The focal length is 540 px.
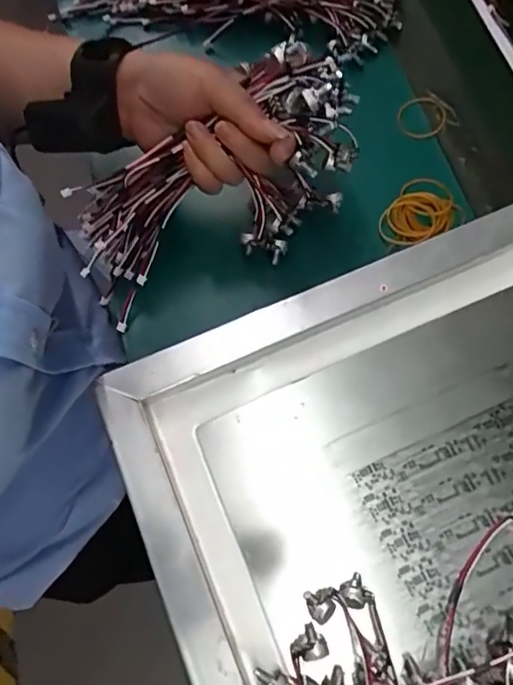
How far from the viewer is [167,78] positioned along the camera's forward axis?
0.345m

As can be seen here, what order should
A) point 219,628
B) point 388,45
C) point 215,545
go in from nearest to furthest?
point 219,628 < point 215,545 < point 388,45

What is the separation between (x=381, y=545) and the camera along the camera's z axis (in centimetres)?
36.4

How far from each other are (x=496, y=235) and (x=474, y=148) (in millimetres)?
95

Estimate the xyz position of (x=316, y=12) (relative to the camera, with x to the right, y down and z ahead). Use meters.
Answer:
(0.053, -0.294, 0.479)

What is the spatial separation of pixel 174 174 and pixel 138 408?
0.167 meters

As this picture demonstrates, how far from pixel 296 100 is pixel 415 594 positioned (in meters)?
0.334

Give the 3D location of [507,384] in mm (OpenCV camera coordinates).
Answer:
(184, 31, 392)

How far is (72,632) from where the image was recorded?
45.00 inches

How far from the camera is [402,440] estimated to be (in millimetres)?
383

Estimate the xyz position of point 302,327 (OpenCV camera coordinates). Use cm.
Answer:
(3.4, -1.1, 39.2)

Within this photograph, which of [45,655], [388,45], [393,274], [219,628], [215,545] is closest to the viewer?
[219,628]

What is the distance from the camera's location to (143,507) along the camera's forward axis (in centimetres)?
35.8

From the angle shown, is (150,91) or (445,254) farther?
(445,254)

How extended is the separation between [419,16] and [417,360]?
0.353 m

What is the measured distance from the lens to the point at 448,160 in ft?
1.513

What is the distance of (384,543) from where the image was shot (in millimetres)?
363

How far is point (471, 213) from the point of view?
17.14 inches

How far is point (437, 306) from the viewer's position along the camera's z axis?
0.417 metres

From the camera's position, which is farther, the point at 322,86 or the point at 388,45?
the point at 388,45

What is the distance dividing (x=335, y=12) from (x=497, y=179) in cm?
20.9

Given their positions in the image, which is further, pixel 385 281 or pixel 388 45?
pixel 388 45

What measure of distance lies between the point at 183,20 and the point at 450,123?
0.269m
